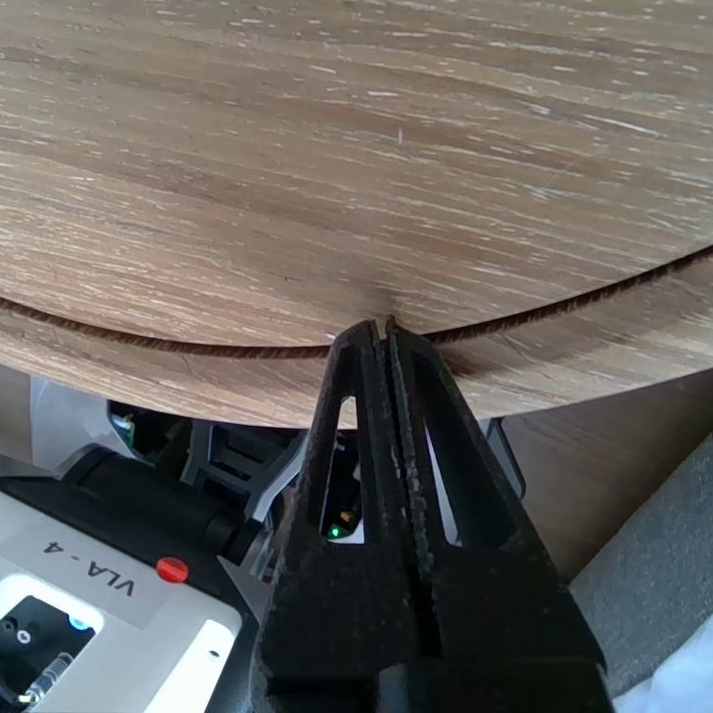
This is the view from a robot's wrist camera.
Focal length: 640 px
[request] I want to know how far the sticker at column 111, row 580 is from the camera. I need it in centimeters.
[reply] 38.4
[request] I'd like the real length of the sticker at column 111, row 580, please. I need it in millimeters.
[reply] 98
